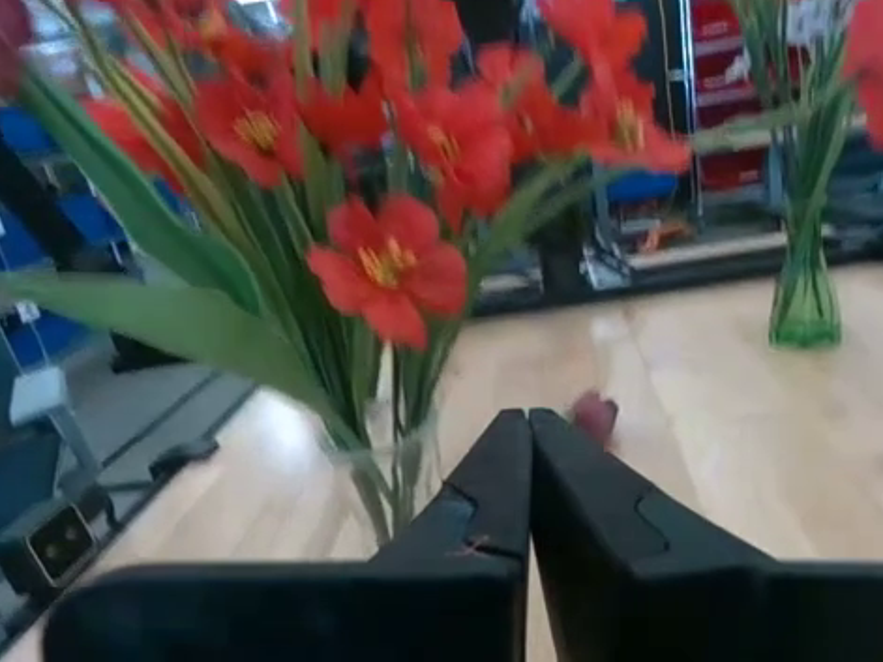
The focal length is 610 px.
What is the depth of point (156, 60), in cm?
13.9
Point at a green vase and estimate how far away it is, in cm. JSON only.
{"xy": [803, 325], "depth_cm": 53.2}
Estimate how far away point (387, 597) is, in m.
0.03
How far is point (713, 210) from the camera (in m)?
3.68
